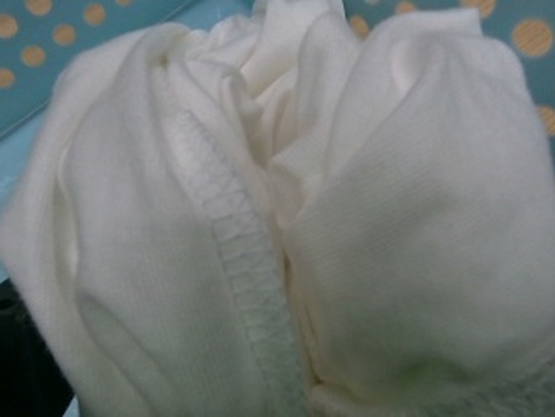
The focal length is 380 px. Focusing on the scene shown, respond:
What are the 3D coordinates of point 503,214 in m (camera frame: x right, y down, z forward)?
(0.029, 0.001, 0.048)

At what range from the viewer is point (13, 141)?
160 millimetres

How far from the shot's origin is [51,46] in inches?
5.85

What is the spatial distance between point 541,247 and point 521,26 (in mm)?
61

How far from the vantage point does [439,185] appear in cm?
4.7

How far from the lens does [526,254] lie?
0.049 metres

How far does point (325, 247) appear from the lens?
0.052 metres

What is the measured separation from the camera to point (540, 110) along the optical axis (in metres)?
0.094

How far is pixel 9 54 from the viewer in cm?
14.1

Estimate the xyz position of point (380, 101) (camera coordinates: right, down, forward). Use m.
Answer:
(0.014, -0.015, 0.052)

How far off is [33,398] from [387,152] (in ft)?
0.233

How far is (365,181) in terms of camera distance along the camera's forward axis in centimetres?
4.8

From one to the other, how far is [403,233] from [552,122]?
0.073 m
